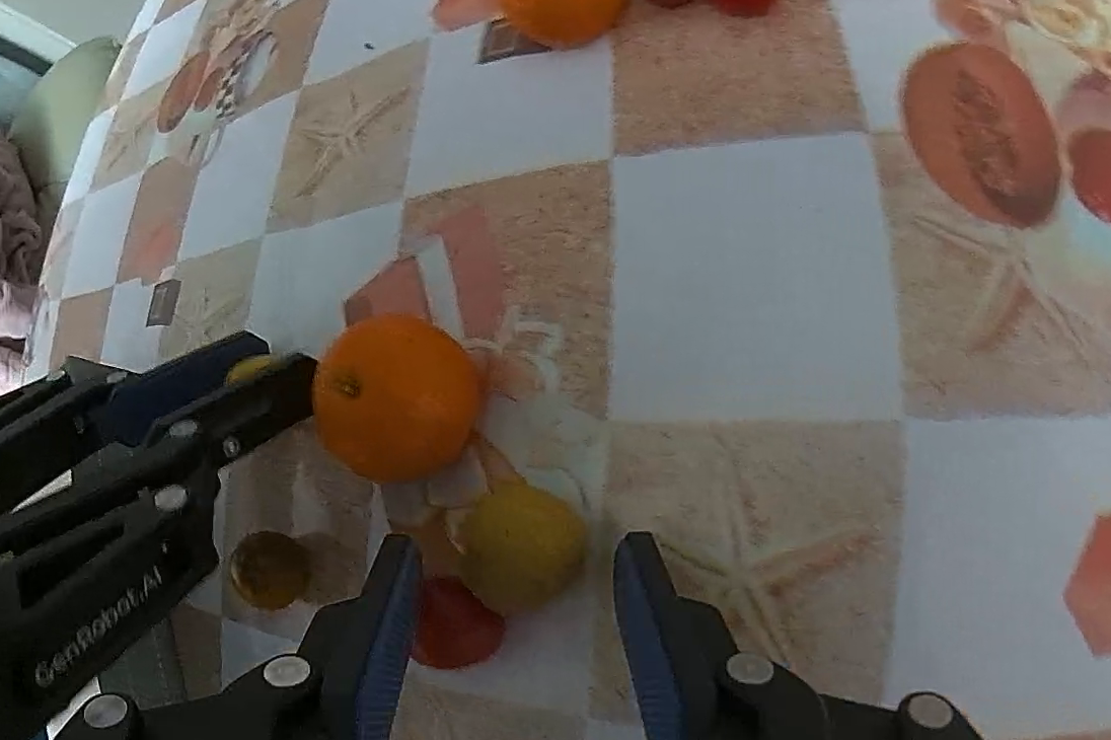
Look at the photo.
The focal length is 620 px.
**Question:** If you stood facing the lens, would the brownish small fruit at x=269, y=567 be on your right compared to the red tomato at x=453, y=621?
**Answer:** yes

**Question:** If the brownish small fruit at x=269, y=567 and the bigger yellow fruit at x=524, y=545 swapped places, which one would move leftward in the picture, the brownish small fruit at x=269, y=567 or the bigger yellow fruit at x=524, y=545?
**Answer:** the bigger yellow fruit

